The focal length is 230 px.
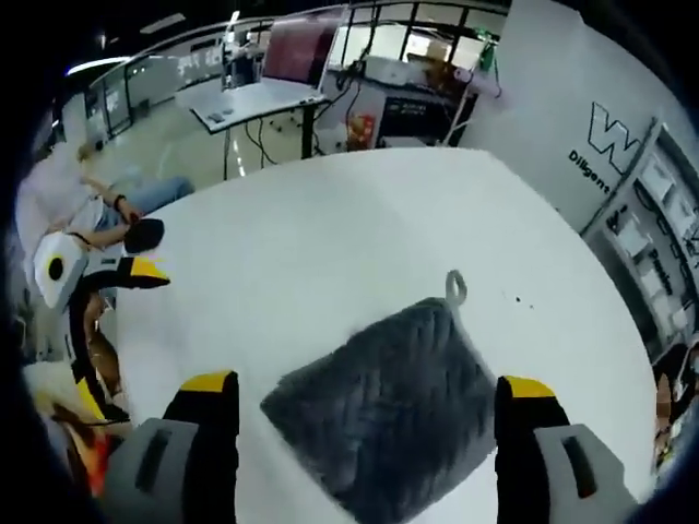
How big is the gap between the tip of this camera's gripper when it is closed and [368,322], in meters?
0.14

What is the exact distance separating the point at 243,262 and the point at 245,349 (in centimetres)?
12.0

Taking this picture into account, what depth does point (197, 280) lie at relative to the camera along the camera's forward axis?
251 millimetres

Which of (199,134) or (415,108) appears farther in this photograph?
(199,134)

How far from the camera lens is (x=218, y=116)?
1.039 feet

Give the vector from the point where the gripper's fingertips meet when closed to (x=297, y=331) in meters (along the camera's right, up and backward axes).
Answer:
(-0.083, -0.009, -0.115)

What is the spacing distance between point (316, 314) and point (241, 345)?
0.09 meters

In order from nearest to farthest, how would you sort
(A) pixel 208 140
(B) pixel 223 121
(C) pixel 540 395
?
(C) pixel 540 395, (B) pixel 223 121, (A) pixel 208 140

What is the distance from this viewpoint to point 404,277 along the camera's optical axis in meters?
0.31

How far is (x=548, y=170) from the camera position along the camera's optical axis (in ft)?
5.10

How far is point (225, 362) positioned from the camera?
0.671 ft

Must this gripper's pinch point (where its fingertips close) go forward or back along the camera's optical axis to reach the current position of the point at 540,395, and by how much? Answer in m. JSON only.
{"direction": "back", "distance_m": 0.062}

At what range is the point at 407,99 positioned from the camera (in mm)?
1579

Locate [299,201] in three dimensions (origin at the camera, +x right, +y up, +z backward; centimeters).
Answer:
(-10.5, 12.0, -36.5)

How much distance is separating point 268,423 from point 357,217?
1.019 feet

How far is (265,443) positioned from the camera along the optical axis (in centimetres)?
16.6

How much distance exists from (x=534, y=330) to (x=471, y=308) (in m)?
0.13

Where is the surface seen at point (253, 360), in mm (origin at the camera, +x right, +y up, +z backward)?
(-115, -94, -214)

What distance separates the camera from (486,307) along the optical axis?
301mm

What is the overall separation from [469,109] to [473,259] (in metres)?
2.39

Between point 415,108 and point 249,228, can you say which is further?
point 415,108

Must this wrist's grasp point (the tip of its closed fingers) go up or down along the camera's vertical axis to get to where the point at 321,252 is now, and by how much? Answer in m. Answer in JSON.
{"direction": "up", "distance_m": 0.083}

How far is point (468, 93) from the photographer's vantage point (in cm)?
148.4

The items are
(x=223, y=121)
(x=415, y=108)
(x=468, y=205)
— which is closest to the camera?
(x=223, y=121)

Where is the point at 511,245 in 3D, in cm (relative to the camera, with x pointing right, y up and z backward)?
(30.6, 5.7, -40.1)

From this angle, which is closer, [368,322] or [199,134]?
[368,322]

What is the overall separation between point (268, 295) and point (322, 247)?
101 mm
